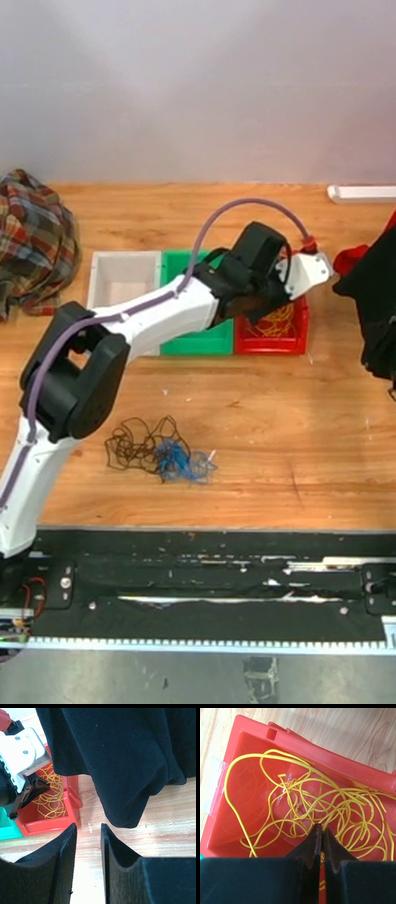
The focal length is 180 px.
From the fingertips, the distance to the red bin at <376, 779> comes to 7 cm.
